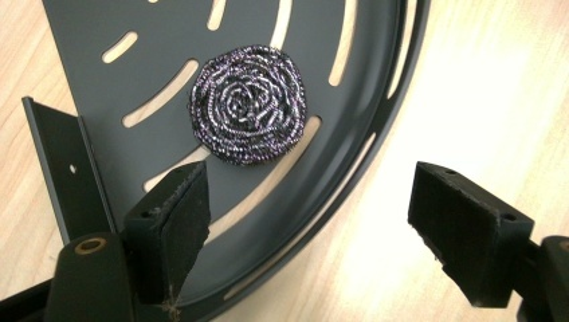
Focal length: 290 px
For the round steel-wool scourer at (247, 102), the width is 5.4 cm.
